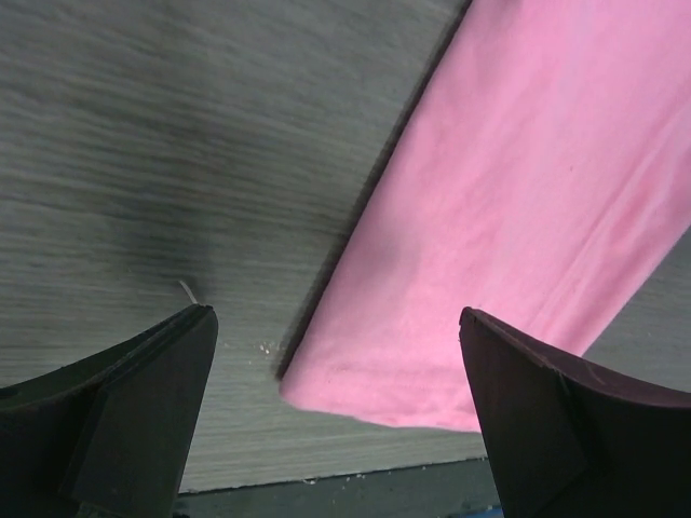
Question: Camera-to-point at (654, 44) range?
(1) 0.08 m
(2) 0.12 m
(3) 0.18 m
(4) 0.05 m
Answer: 3

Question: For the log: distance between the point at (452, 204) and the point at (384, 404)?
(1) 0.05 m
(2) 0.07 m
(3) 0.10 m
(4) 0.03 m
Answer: 3

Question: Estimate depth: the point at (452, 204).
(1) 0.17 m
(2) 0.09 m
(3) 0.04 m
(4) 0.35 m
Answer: 1

